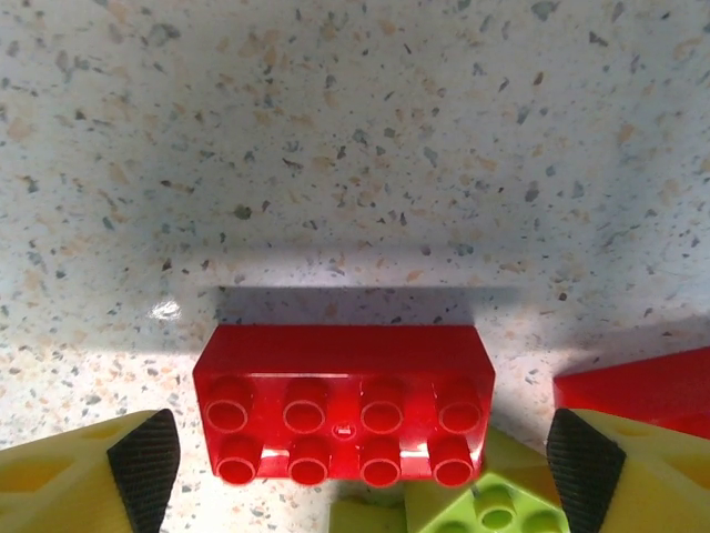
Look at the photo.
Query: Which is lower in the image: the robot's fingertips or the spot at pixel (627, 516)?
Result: the spot at pixel (627, 516)
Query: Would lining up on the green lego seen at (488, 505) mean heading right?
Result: yes
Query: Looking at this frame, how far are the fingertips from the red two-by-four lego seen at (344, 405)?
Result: 0.007 meters
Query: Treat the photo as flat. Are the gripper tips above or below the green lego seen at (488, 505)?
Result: above
